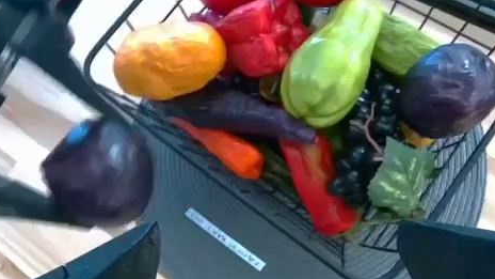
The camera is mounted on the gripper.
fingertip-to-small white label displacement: Left: 2.6 cm, down: 13.4 cm, forward: 21.0 cm
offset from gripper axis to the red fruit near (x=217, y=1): Left: 3.6 cm, up: 9.1 cm
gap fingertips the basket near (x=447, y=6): 39.7 cm
